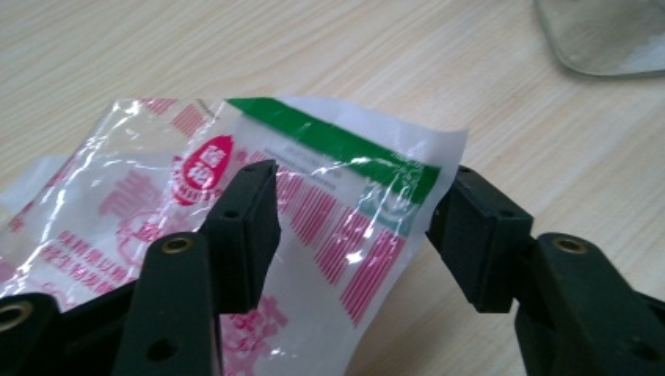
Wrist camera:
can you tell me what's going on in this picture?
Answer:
a black two-fingered gripper is reaching over a pale wood-grain surface, with a shiny plastic packet printed in pink and green between and behind its fingers. part of a greyish, see-through-looking object with a rounded corner pokes in at the top right.
The surface at (543, 292) or the packet at (330, 157), which one's closer?
Answer:
The surface at (543, 292).
Kindly provide the distance between the surface at (374, 185) and the surface at (577, 240). (in centimeters)
Answer:
5.1 cm.
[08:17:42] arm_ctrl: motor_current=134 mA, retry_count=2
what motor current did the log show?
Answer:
the motor current was 134 mA.
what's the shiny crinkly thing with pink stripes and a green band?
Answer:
it's a plastic packet.
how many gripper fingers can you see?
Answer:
there are two.
Check: the surface at (50, 124) nearer than 8.5 cm to camera?
Answer:
Nope.
